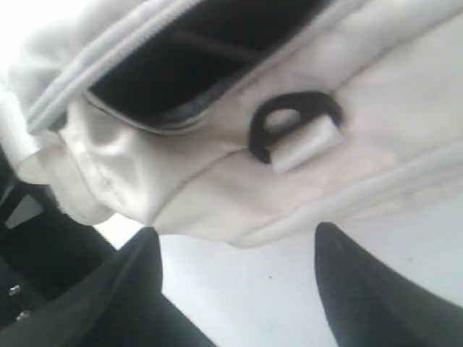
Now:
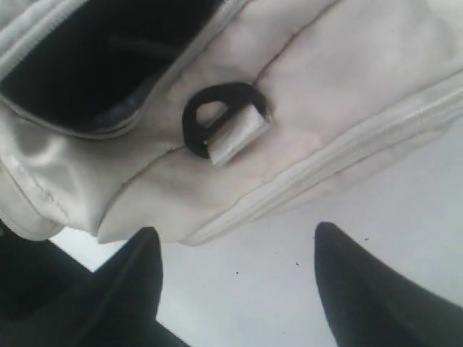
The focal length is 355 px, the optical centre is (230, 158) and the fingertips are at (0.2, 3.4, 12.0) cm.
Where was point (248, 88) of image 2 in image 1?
[326, 98]
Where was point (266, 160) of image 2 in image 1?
[331, 172]
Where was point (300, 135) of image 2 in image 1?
[373, 151]
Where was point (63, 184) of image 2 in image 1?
[126, 175]
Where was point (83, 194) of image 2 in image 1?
[145, 186]
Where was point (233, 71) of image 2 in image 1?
[314, 80]
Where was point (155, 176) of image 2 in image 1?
[215, 175]
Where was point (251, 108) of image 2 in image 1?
[325, 119]
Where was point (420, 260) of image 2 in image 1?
out of view
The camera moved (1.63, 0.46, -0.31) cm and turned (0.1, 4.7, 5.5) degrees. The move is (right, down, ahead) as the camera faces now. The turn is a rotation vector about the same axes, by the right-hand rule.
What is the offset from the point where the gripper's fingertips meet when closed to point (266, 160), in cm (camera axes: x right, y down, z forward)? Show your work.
In image 1: (331, 172)
Lens distortion: small
Without the rotation = (331, 172) rotated by (-0.1, -4.7, -5.5) degrees = (301, 164)
Disparity in x = 301 − 266 = 35 px
Pixels from centre = 301 − 230 = 71 px
Depth = (focal length × move right − pixels from centre × move ahead) ÷ disparity = (355 × 1.63 − 71 × (-0.31)) ÷ 35 = (578.65 − (-22.01)) ÷ 35 = 600.66 ÷ 35 = 17.2 cm
Right of the camera = (x − centre x) × depth ÷ focal length = (266 − 230) × 17.2 ÷ 355 = 1.7 cm
Down from the camera = (y − centre y) × depth ÷ focal length = (160 − 158) × 17.2 ÷ 355 = 0.1 cm
Offset = (right, down, depth) − fingertips = (1.7, 0.1, 17.2) − (0.2, 3.4, 12.0) = (1.5, -3.3, 5.2) cm
Between the fingers? no
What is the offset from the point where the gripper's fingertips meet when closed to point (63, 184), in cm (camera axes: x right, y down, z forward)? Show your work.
In image 1: (126, 175)
Lens distortion: small
Without the rotation = (126, 175) rotated by (-0.1, -4.7, -5.5) degrees = (96, 188)
Disparity in x = 96 − 63 = 33 px
Pixels from centre = 96 − 230 = -134 px
Depth = (focal length × move right − pixels from centre × move ahead) ÷ disparity = (355 × 1.63 − (-134) × (-0.31)) ÷ 33 = (578.65 − 41.54) ÷ 33 = 537.11 ÷ 33 = 16.3 cm
Right of the camera = (x − centre x) × depth ÷ focal length = (63 − 230) × 16.3 ÷ 355 = -7.7 cm
Down from the camera = (y − centre y) × depth ÷ focal length = (184 − 158) × 16.3 ÷ 355 = 1.2 cm
Offset = (right, down, depth) − fingertips = (-7.7, 1.2, 16.3) − (0.2, 3.4, 12.0) = (-7.9, -2.2, 4.3) cm
Between the fingers? no
